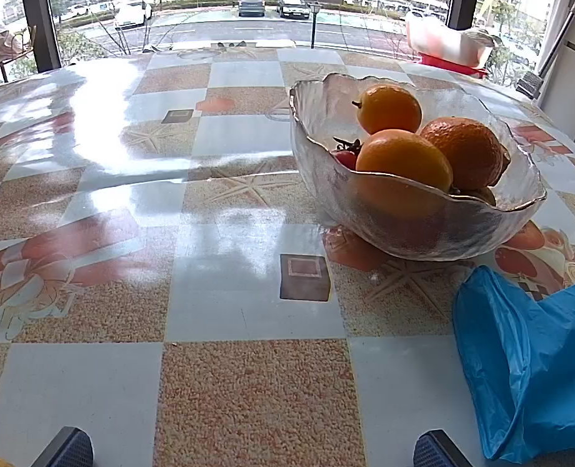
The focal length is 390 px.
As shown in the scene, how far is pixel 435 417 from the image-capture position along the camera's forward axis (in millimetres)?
113

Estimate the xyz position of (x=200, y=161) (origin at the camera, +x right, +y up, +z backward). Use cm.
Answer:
(-4.9, 4.3, -21.8)

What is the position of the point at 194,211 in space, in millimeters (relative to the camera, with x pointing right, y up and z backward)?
(-44, 11, -182)

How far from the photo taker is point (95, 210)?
0.181 metres

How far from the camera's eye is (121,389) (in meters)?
0.111

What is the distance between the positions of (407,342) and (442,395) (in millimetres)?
24

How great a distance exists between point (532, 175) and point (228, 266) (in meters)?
0.150

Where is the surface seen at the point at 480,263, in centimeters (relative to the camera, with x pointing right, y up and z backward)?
(9.5, -1.0, -17.4)

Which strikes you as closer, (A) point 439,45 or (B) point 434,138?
(B) point 434,138

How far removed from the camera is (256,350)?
127mm

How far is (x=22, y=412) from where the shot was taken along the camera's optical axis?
99 millimetres

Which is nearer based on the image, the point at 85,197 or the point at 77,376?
the point at 77,376

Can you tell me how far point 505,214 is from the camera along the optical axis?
127 mm

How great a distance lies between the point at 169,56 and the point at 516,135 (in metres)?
0.359

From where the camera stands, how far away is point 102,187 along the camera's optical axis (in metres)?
0.197

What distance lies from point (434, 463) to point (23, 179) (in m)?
0.263

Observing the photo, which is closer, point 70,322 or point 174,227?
point 70,322

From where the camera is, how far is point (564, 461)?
0.324ft

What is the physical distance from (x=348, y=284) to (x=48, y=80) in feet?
1.375

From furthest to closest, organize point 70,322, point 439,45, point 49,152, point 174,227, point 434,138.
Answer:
point 439,45
point 49,152
point 174,227
point 434,138
point 70,322

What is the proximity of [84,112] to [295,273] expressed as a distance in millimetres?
243

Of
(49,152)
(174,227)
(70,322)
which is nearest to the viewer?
(70,322)

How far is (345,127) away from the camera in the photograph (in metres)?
0.214
